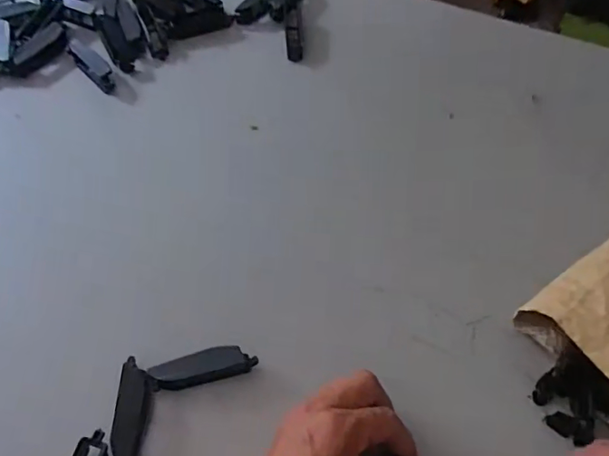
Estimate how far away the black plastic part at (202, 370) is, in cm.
36.2
